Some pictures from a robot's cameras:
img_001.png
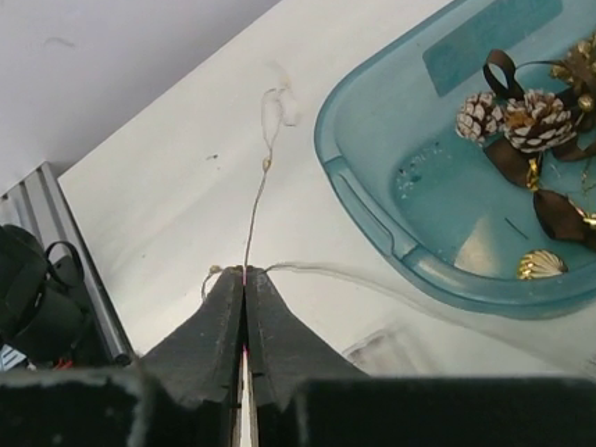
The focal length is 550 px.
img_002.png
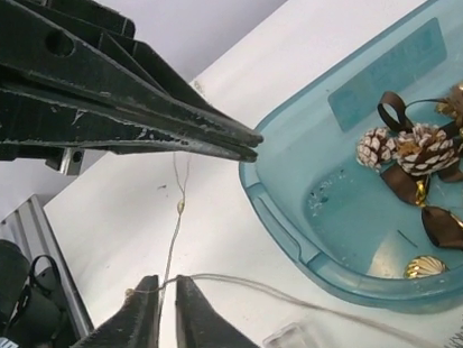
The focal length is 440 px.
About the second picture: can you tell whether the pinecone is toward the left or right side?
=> right
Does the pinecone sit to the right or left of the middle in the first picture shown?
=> right
